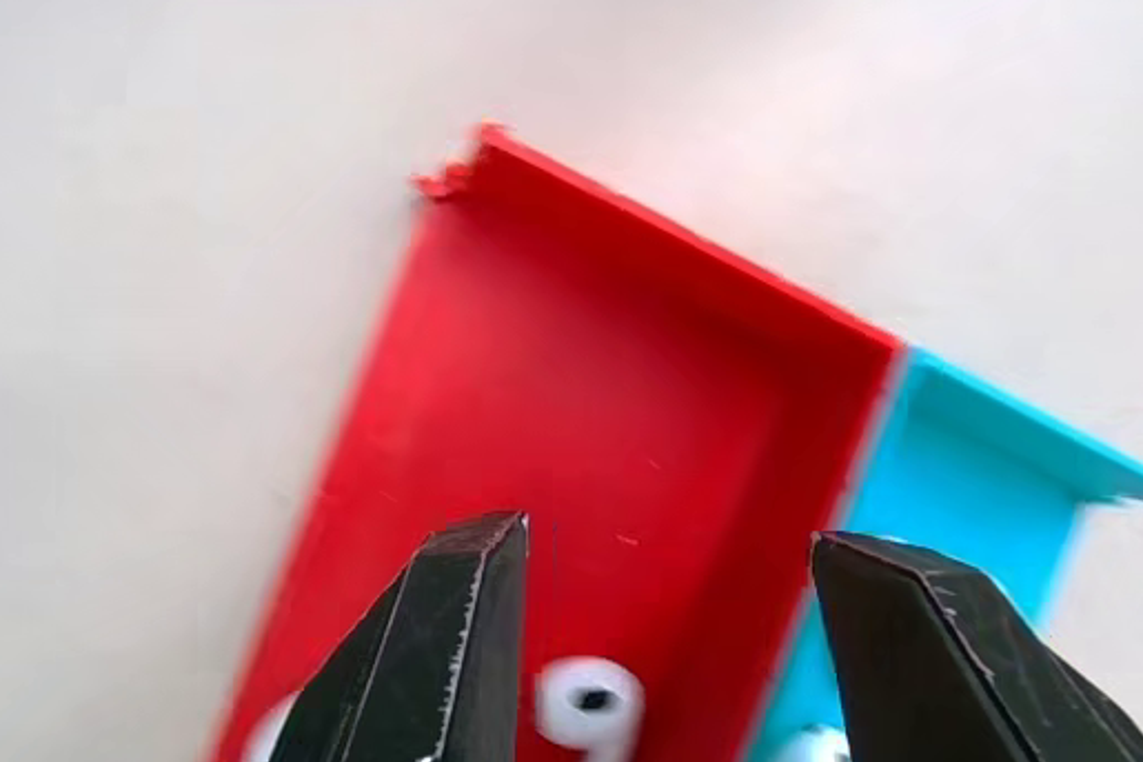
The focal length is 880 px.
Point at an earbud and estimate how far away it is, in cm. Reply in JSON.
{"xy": [587, 696], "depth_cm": 15.2}
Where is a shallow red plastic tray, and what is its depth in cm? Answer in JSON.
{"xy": [582, 367], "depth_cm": 14.4}
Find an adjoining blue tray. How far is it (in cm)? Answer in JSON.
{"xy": [975, 478], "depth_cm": 16.4}
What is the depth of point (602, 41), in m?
0.14
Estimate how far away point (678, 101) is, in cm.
14.3
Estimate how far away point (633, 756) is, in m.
0.15
